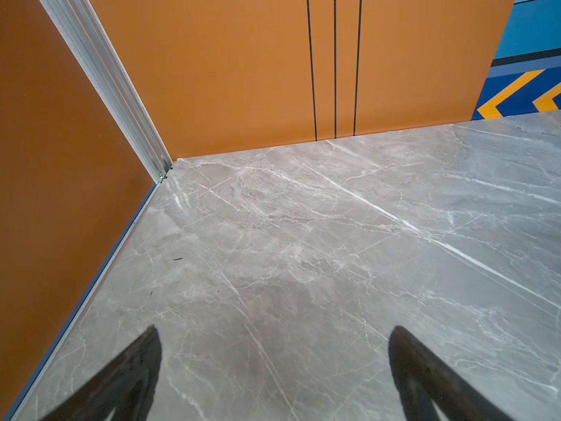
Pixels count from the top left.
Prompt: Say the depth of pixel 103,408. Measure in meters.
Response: The depth is 0.064 m.

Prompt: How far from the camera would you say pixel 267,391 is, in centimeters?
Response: Somewhere near 19.7 cm.

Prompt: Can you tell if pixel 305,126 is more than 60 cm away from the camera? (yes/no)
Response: No

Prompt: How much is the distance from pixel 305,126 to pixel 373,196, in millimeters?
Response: Roughly 202 mm in a straight line.

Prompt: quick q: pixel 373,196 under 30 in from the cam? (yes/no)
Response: Yes

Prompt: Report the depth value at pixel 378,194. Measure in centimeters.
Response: Somewhere near 32.5 cm.

